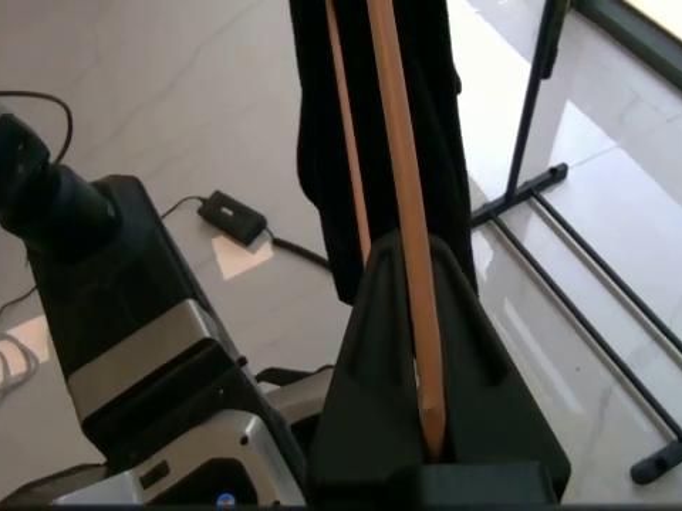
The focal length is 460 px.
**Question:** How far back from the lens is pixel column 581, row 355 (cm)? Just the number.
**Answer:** 119.6

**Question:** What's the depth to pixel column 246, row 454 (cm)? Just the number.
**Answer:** 40.7

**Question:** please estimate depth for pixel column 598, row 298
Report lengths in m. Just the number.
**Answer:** 1.250

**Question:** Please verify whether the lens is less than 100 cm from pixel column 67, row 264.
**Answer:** Yes.

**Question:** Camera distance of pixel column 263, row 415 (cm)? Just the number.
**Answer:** 45.1

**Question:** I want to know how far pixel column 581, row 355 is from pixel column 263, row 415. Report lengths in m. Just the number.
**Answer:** 1.047

